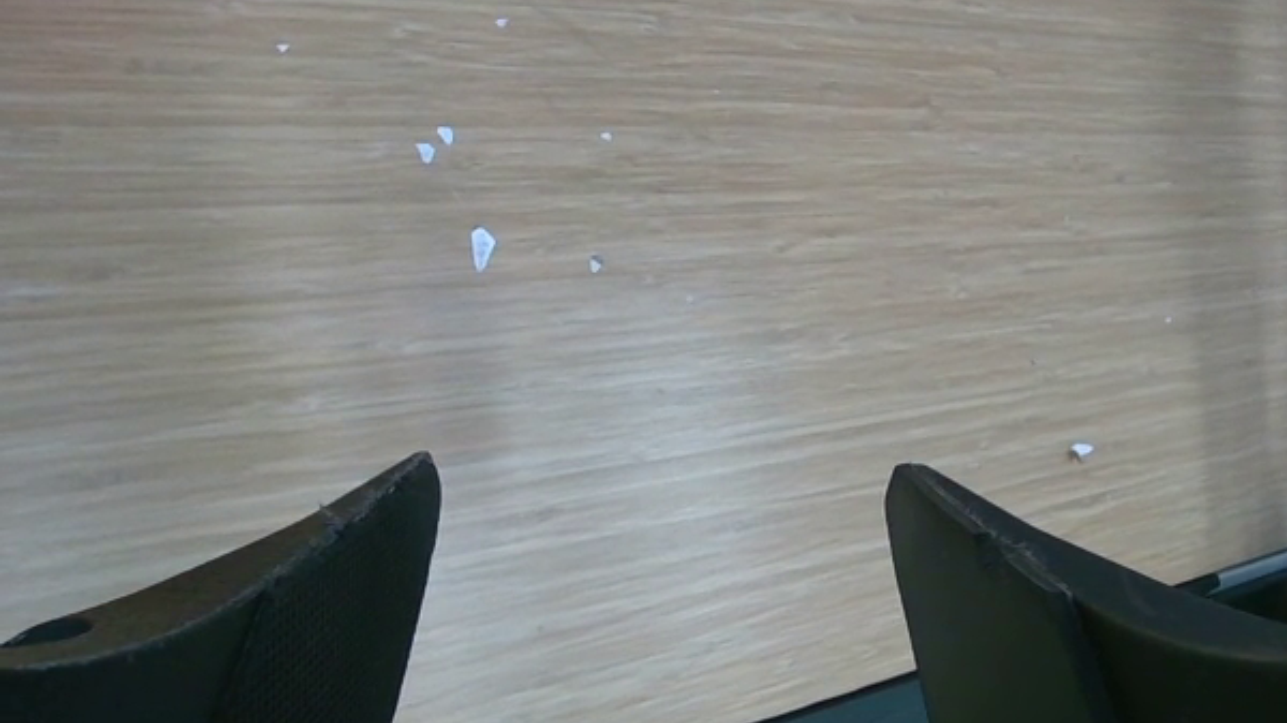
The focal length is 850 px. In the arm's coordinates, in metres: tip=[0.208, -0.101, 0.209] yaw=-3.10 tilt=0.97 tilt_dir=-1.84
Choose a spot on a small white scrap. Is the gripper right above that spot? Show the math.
Small white scrap: pixel (483, 243)
Going straight down, the gripper lands at: (467, 431)
Offset right in the image ≈ 0.006 m
Offset up in the image ≈ 0.074 m
Image right, in the arm's axes = (cos(yaw), sin(yaw)) = (cos(-3.10), sin(-3.10)) = (-0.999, -0.042)
Image up, in the arm's axes = (-sin(yaw), cos(yaw)) = (0.042, -0.999)
Move = offset right * image right + offset up * image up = 0.006 * (-0.999, -0.042) + 0.074 * (0.042, -0.999) = (-0.003, -0.074) m
Goal = tip + move = (0.208, -0.101) + (-0.003, -0.074) = (0.205, -0.175) m
Distance to move = sqrt((-0.003)^2 + (-0.074)^2) = 0.074 m
Lined up (within 0.02 m)? 0.074 >= 0.02, so no
